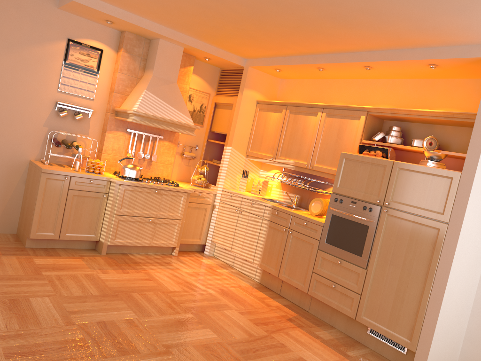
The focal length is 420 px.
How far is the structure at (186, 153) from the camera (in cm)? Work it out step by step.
Endpoints: (178, 144), (198, 147)
Real size ≈ 28.7 cm
Size in the image = √((198 - 178)² + (147 - 144)²) = 20 px
Depth = focal length · real size / size in the image = 420 · 28.7 / 20 = 602.7 cm
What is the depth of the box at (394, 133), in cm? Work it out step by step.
Endpoints: (386, 132), (402, 134)
Real size ≈ 16.5 cm
Size in the image = √((402 - 386)² + (134 - 132)²) = 16 px
Depth = focal length · real size / size in the image = 420 · 16.5 / 16 = 433.1 cm
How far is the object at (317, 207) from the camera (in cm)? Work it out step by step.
Endpoints: (316, 197), (316, 215)
Real size ≈ 19.6 cm
Size in the image = 215 - 197 = 18 px
Depth = focal length · real size / size in the image = 420 · 19.6 / 18 = 457.3 cm
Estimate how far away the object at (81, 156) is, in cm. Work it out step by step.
Endpoints: (71, 155), (88, 157)
Real size ≈ 20.6 cm
Size in the image = √((88 - 71)² + (157 - 155)²) = 17 px
Depth = focal length · real size / size in the image = 420 · 20.6 / 17 = 508.9 cm
